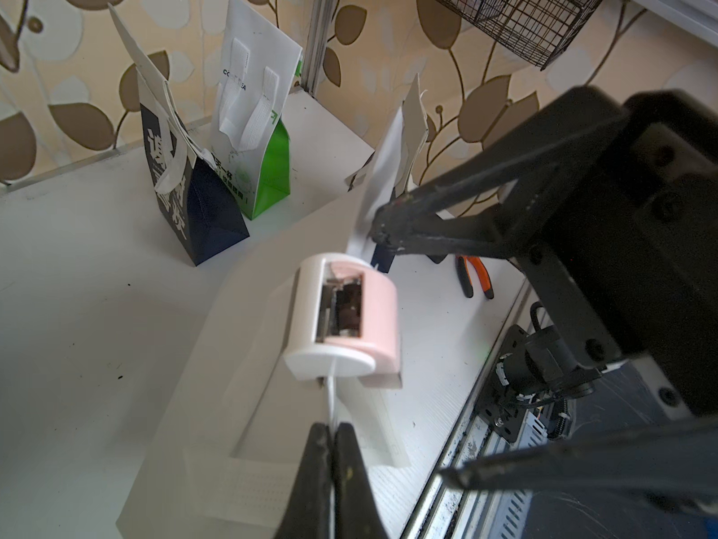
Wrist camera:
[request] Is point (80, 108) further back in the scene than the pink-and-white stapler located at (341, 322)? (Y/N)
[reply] Y
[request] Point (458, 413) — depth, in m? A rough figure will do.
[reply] The depth is 0.47 m.
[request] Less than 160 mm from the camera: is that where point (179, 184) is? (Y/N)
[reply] N
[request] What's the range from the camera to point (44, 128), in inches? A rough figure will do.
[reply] The camera is 17 in from point (44, 128).
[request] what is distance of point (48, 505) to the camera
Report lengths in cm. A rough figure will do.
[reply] That's 27 cm.
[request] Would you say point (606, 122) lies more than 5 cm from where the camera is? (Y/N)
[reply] Y
